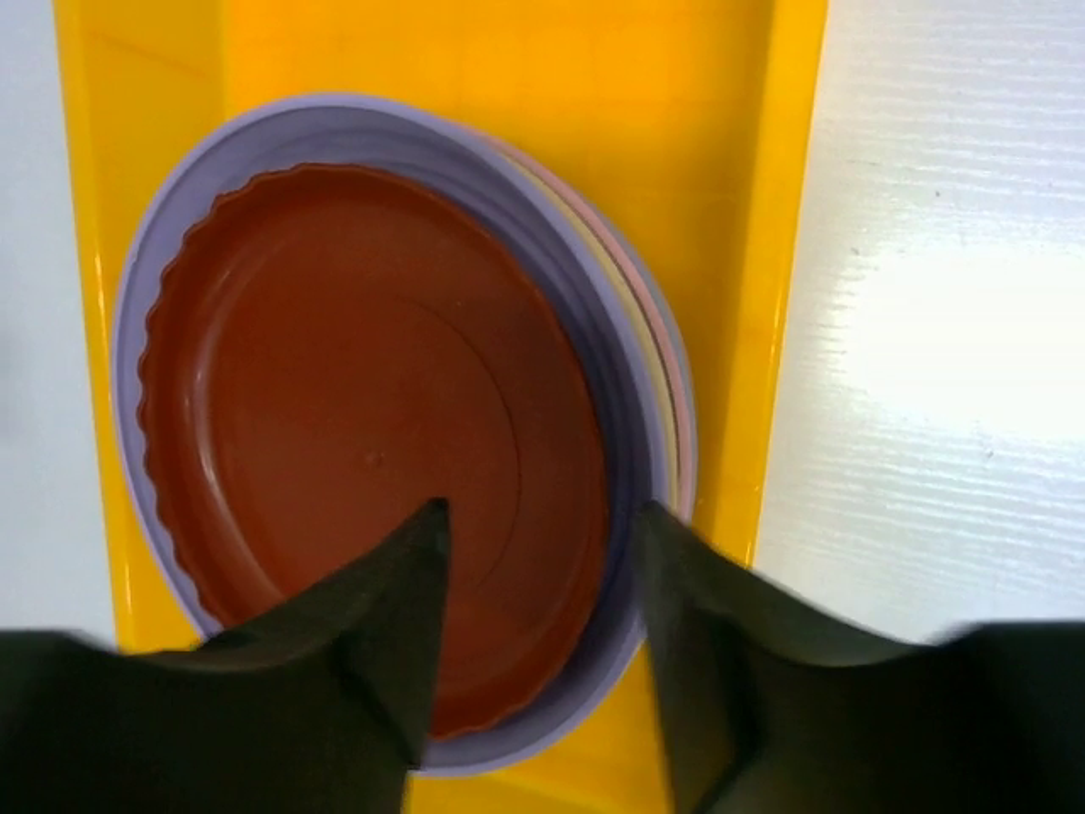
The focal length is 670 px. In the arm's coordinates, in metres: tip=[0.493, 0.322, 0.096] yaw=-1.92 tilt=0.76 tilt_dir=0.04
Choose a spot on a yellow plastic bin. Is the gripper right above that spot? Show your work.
Yellow plastic bin: pixel (665, 105)
Where the gripper would land: (576, 483)
Gap right in the picture ~ 0.007 m
Gap up in the picture ~ 0.111 m
Picture right, in the arm's axes = (cos(yaw), sin(yaw)) = (cos(-1.92), sin(-1.92)) = (-0.342, -0.940)
Picture up, in the arm's axes = (-sin(yaw), cos(yaw)) = (0.940, -0.342)
Move = gap right * picture right + gap up * picture up = 0.007 * (-0.342, -0.940) + 0.111 * (0.940, -0.342) = (0.102, -0.045) m
Target = tip + move = (0.493, 0.322) + (0.102, -0.045) = (0.595, 0.277) m
Length of the move = sqrt(0.102**2 + (-0.045)**2) = 0.111 m
Lined up (within 0.02 m)? 0.111 >= 0.02, so no
